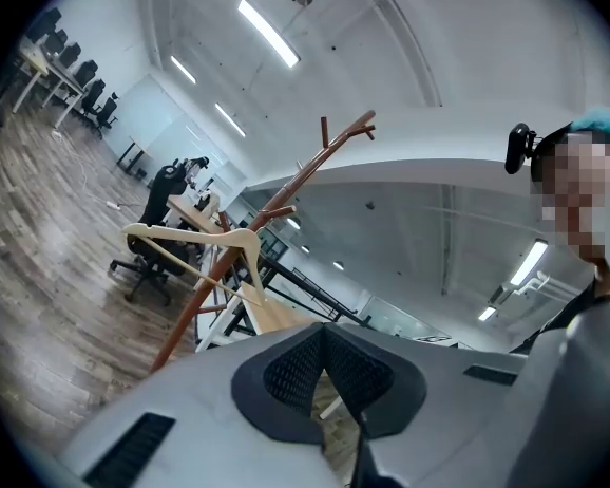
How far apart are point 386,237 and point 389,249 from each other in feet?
2.044

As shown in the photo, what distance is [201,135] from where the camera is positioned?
3.909m

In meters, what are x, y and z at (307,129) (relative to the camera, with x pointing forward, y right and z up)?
(3.127, 0.019, 2.555)

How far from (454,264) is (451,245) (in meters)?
0.773

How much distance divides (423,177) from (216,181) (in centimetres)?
562.3

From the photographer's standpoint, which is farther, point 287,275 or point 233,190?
point 233,190

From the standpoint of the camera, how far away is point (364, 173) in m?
1.356

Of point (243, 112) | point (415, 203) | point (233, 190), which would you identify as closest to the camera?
point (415, 203)

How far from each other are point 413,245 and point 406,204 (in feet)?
4.373

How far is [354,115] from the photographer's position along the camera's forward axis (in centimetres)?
214.0

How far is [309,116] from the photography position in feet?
9.217

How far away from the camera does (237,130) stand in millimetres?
3608

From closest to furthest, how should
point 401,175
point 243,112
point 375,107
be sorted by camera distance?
point 401,175 → point 375,107 → point 243,112

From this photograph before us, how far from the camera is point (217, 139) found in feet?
13.820

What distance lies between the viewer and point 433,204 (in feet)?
7.375

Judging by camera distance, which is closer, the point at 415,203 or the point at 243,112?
the point at 415,203

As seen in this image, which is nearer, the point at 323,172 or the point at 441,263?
the point at 323,172

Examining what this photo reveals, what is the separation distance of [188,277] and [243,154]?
175.32 inches

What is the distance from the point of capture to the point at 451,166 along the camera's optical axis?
27.92 inches

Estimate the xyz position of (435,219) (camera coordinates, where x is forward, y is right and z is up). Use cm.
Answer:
(243.7, 244.0, 48.0)

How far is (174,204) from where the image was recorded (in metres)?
1.523

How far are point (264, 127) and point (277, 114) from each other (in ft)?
3.083

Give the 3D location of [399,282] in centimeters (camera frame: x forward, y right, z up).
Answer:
(516.6, 343.5, -142.1)
